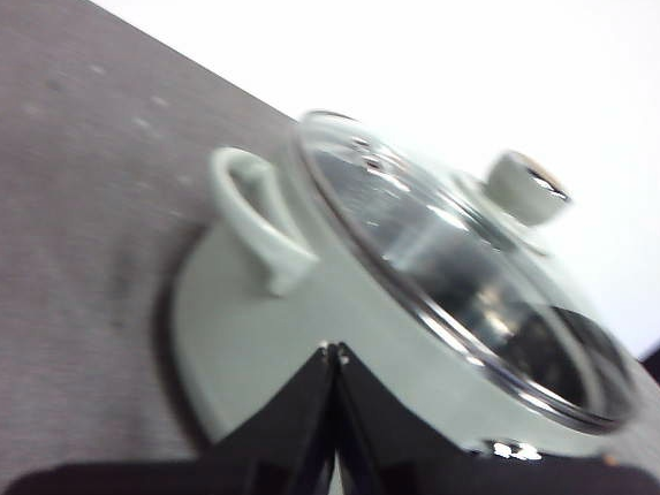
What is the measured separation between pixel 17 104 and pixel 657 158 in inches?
41.73

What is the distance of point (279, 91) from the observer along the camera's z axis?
0.769 meters

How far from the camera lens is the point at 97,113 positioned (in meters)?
0.443

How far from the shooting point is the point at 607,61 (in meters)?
0.859

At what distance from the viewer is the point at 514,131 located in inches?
35.79

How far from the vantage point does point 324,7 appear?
71.2 cm

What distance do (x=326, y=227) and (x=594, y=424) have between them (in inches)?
5.21

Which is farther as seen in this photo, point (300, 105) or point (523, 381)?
point (300, 105)

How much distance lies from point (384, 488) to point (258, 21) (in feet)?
2.373

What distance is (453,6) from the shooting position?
0.751 metres

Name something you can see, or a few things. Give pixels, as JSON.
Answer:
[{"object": "lid", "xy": [463, 290]}]

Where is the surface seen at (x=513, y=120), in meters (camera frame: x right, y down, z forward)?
(0.311, -0.216, 0.893)

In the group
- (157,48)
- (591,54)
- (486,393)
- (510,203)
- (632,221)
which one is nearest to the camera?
(486,393)

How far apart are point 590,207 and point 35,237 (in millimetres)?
1036

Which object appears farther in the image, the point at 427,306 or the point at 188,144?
the point at 188,144

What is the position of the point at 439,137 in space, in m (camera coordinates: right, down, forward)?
(0.184, -0.185, 0.883)

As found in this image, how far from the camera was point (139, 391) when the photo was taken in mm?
261

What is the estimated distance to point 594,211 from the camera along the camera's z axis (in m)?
1.071
